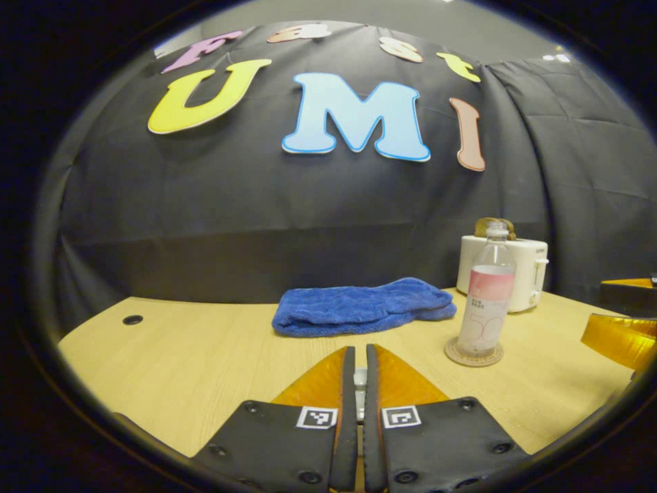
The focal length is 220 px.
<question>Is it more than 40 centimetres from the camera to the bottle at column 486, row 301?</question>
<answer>no</answer>
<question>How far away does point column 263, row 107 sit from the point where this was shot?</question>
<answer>44 centimetres</answer>
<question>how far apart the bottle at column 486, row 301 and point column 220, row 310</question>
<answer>50 centimetres</answer>
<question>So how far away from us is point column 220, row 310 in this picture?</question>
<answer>44 centimetres</answer>
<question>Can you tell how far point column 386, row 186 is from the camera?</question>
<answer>50 centimetres</answer>
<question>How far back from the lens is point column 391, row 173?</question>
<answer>49 centimetres</answer>
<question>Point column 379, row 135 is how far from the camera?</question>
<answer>48 centimetres</answer>
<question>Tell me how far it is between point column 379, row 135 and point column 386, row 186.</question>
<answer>16 centimetres</answer>
